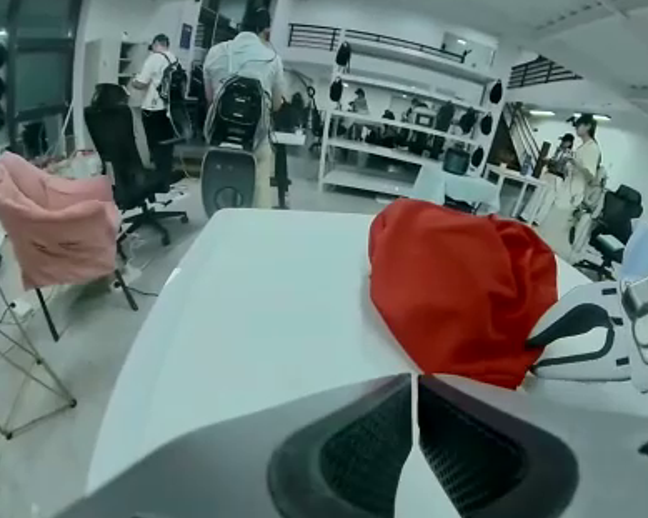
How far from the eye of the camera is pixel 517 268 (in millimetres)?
228

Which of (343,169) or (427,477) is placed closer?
(427,477)

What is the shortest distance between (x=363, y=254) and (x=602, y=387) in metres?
0.401

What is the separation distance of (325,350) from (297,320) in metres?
0.052

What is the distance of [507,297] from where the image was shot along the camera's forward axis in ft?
0.683

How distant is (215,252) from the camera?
0.399 metres

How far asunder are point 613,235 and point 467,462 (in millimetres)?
3374

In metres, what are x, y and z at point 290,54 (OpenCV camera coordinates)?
(-1.572, -6.784, 7.378)

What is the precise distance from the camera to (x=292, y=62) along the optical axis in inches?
296.35

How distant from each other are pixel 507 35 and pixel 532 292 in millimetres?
4200

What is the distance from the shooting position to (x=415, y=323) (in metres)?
0.218

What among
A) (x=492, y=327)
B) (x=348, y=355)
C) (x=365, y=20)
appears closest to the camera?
(x=492, y=327)

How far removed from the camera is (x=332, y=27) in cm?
653.0

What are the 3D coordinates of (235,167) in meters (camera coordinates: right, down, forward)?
(-0.513, -0.503, 1.421)

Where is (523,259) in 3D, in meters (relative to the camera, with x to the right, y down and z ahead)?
(0.238, 0.001, 0.239)

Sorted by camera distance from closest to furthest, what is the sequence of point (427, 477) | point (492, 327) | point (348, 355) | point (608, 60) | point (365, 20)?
point (427, 477) < point (492, 327) < point (348, 355) < point (608, 60) < point (365, 20)

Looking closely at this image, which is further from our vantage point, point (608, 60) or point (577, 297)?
point (608, 60)

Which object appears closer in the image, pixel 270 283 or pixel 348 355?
pixel 348 355

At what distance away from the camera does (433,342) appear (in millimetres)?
204

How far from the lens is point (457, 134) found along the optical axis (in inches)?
100.40

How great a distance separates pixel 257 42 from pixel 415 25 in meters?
8.026

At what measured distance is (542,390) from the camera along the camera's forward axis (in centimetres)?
18.1

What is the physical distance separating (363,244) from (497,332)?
0.288 metres
